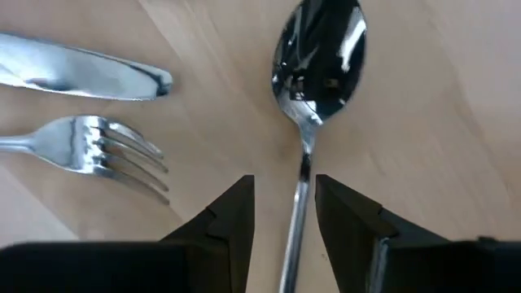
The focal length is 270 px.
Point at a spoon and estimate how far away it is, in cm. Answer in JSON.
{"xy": [313, 69], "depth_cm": 10.1}
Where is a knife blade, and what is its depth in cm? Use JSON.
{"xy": [77, 75], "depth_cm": 11.0}
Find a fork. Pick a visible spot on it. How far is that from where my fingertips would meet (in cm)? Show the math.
Where the fingertips would meet: pixel (285, 189), depth ≈ 10.9 cm
Fork: pixel (97, 150), depth ≈ 11.7 cm
Forward = object depth - fingertip depth = 11.7 - 10.9 = 0.8 cm
Right of the fingertips ≈ -8.3 cm
Down from the fingertips ≈ -1.5 cm
Distance = √(forward² + right² + down²) = √(0.8² + (-8.3)² + (-1.5)²) = 8.5 cm
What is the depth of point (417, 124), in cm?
12.2
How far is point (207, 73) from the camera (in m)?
0.114
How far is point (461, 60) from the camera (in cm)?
11.5
